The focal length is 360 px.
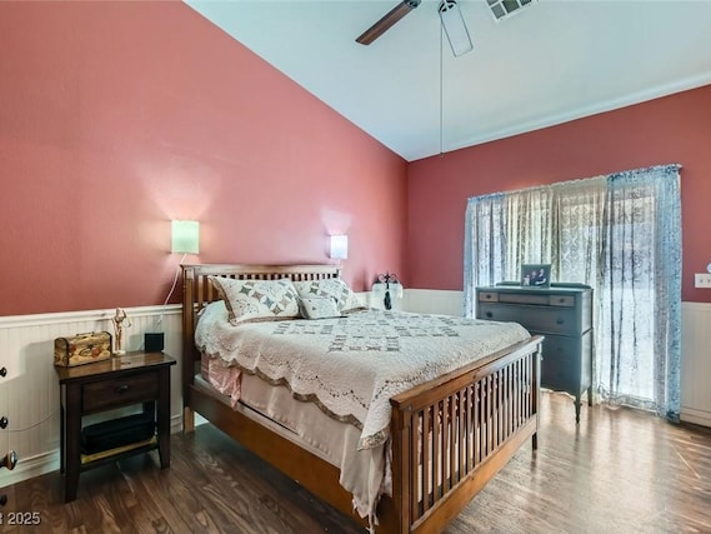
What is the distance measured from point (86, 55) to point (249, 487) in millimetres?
3046

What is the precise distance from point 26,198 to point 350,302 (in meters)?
2.38

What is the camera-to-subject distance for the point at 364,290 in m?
4.55

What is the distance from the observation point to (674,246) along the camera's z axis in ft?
9.63

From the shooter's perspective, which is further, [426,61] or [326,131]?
[326,131]

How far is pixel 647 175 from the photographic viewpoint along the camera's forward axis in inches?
120

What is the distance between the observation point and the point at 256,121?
3484 mm

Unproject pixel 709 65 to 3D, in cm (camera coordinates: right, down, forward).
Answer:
(271, -154, 264)

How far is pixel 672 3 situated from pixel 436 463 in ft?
10.3

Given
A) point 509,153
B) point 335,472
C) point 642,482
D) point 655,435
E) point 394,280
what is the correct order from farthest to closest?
point 394,280 → point 509,153 → point 655,435 → point 642,482 → point 335,472

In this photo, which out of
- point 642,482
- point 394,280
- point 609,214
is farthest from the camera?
point 394,280

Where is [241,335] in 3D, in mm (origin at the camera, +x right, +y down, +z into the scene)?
(-737, 449, 2379)

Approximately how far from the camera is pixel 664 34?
2.45 m

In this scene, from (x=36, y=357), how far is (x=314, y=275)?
2219 mm

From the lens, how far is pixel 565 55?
9.06 ft

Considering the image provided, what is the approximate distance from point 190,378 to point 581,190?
393 cm

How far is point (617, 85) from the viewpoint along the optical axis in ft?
9.80

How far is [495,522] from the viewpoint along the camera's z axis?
1819 millimetres

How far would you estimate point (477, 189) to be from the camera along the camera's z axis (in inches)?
169

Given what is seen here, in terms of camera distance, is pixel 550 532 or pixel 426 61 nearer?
pixel 550 532

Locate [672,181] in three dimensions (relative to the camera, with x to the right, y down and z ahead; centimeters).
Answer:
(269, -72, 293)

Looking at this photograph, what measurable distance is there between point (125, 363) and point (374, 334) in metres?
1.62
